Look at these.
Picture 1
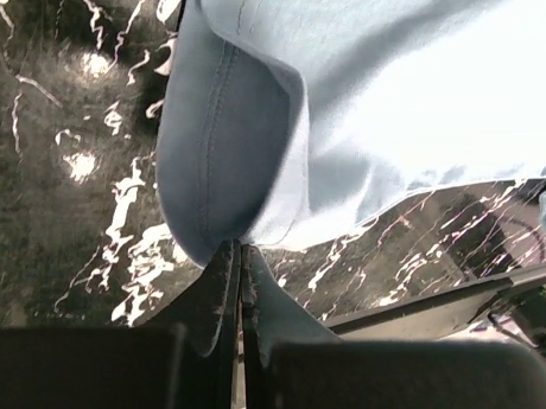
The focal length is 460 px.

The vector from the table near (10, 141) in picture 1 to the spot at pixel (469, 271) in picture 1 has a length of 18.7 in.
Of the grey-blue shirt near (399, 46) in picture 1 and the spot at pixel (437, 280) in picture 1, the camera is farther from the spot at pixel (437, 280) in picture 1.
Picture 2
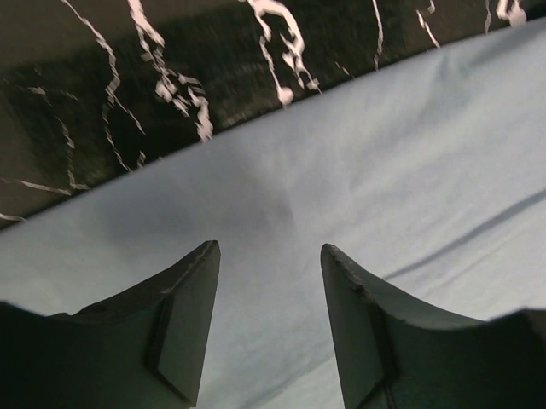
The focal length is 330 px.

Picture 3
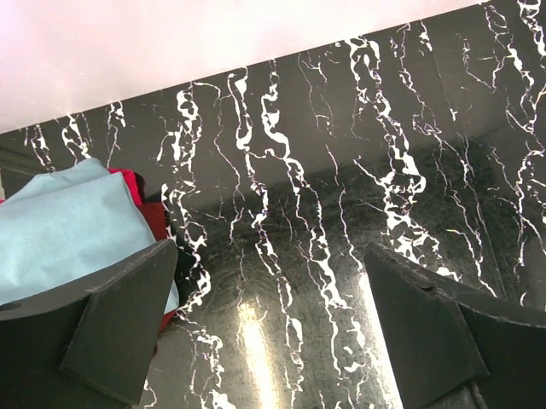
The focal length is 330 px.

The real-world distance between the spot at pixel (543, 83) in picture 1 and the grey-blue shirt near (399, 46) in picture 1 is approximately 5.2 in.
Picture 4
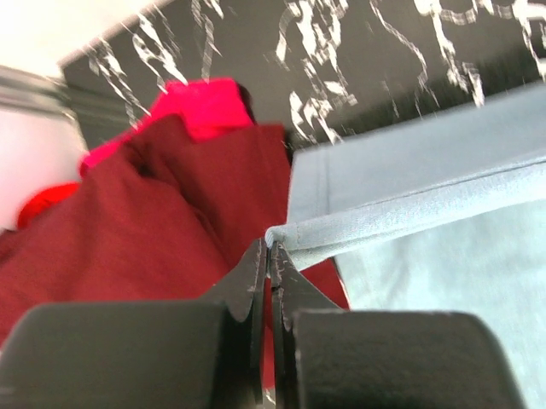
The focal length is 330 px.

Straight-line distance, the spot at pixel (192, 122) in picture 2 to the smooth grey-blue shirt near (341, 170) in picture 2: 3.1 in.
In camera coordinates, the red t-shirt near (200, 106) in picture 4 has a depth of 11.1 in.
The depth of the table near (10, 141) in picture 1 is 5.8 in.
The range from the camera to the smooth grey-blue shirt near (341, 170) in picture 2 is 6.8 in.
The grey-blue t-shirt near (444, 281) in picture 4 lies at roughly 9.8 in from the camera.
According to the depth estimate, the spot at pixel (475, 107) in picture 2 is 7.3 in from the camera.
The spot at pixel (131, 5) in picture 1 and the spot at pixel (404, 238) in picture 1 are 11.1 in apart.
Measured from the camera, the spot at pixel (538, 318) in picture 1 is 26.5 in away.
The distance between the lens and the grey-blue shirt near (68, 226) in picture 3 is 13.3 in.
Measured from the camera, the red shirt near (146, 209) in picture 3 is 16.1 in away.
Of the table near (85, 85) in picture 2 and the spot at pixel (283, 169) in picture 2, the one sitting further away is the spot at pixel (283, 169) in picture 2.
